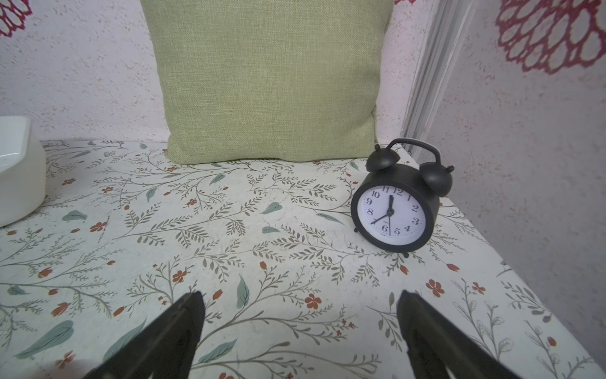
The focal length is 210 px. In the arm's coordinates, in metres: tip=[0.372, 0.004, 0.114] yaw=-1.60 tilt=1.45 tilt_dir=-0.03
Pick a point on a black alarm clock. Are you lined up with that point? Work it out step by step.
Black alarm clock: at (393, 210)
Going straight down, the gripper lands: below the picture
Gap right in the picture ≈ 0.101 m
Gap up in the picture ≈ 0.126 m
Picture right, in the arm's axes = (cos(yaw), sin(yaw)) = (cos(-1.60), sin(-1.60)) = (-0.029, -1.000)
Picture up, in the arm's axes = (-sin(yaw), cos(yaw)) = (1.000, -0.029)
Move = gap right × picture right + gap up × picture up = 0.101 × (-0.029, -1.000) + 0.126 × (1.000, -0.029) = (0.123, -0.105) m
Target = tip + move = (0.372, 0.004) + (0.123, -0.105) = (0.495, -0.101) m
Length of the move = √(0.123² + (-0.105)²) = 0.162 m
Lined up (within 0.02 m)? 0.162 ≥ 0.02, so no
